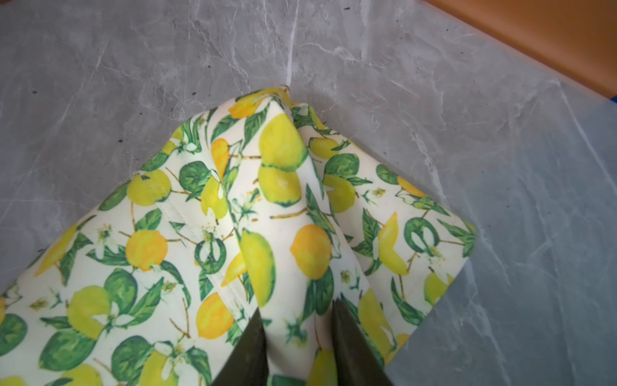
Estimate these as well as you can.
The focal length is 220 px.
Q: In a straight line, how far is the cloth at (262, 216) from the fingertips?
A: 4.4 cm
